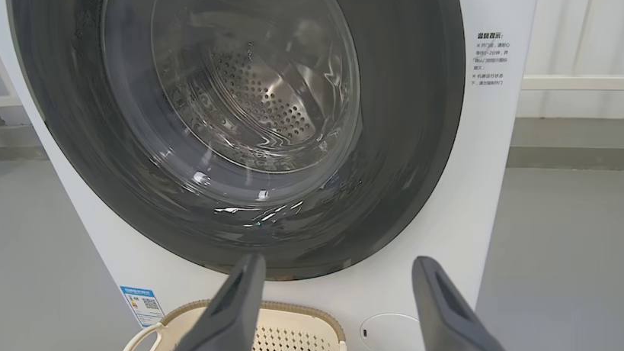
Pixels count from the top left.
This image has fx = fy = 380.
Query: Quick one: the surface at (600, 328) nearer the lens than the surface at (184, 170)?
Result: Nope
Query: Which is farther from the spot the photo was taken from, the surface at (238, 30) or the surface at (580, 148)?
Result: The surface at (580, 148)
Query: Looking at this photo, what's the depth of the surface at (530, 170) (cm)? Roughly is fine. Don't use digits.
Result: One hundred ten centimetres
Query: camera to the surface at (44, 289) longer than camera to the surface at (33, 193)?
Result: Nope
